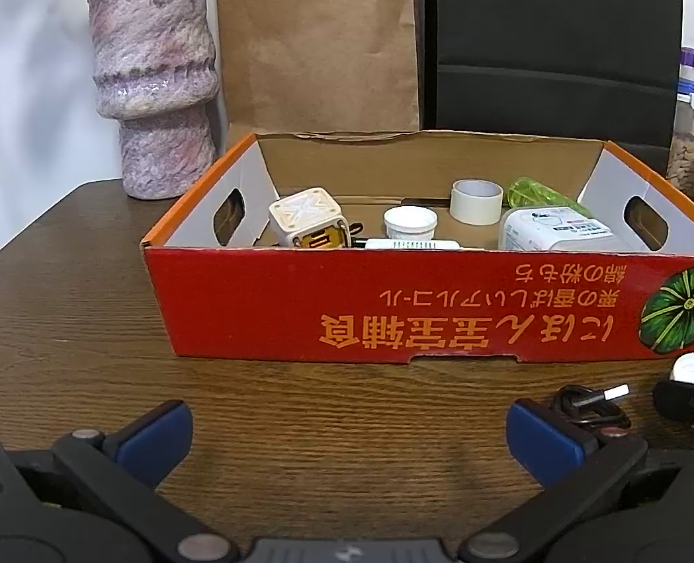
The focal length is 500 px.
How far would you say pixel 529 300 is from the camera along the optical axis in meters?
0.232

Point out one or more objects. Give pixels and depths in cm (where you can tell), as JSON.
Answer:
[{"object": "brown paper bag", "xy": [317, 39], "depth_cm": 45.0}, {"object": "cable", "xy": [592, 403]}, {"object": "black paper bag", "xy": [552, 13], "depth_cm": 38.1}, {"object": "box", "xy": [446, 310], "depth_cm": 23.9}]

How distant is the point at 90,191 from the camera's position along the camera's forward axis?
1.794ft

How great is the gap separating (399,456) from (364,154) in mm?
295

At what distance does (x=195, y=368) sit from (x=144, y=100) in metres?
0.297

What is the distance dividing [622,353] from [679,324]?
3.9cm

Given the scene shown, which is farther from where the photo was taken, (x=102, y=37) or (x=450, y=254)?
(x=102, y=37)

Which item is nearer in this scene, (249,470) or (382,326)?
(249,470)

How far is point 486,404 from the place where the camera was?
23.3cm

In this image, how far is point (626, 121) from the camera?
1.384 ft

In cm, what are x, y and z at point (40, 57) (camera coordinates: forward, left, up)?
(52.0, 41.3, 30.1)

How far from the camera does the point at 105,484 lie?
0.238ft

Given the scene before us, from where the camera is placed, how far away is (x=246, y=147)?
1.317ft

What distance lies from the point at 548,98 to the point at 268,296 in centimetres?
34.5

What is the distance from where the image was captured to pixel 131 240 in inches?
16.26

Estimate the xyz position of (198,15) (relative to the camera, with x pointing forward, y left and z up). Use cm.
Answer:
(42.6, 14.9, 26.5)

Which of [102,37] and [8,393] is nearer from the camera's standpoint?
[8,393]

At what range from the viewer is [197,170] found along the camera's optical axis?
504mm
